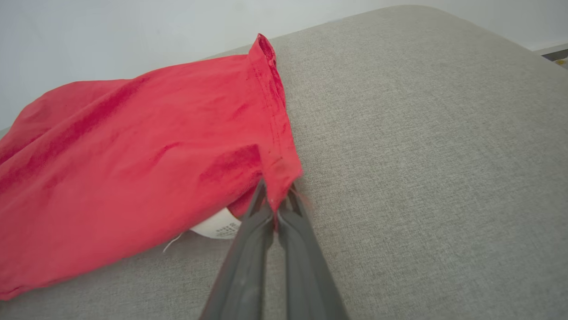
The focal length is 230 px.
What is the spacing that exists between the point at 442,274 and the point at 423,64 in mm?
211

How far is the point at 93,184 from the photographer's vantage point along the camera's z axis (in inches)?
7.99

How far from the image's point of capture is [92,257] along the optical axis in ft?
0.504

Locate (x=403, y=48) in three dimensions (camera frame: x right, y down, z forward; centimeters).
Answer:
(13.9, -12.9, 26.6)

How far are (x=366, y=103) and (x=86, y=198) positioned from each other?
26.8 centimetres

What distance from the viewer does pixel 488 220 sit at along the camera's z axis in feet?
0.429

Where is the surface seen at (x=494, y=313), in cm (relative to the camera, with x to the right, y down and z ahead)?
(11.0, 7.9, 10.4)

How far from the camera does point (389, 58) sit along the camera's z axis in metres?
0.256

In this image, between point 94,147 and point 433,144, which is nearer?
point 433,144

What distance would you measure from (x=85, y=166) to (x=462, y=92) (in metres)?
0.369

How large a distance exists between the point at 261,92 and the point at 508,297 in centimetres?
24.6

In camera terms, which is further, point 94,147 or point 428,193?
point 94,147

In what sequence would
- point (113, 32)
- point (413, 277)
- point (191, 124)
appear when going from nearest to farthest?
point (413, 277) → point (191, 124) → point (113, 32)

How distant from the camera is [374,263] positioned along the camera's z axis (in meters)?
0.129

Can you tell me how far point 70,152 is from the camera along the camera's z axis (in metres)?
0.238

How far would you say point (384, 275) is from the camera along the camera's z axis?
12.5cm

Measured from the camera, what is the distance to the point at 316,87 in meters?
0.240

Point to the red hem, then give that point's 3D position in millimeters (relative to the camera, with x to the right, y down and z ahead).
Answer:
(275,126), at (-7, -29, 203)
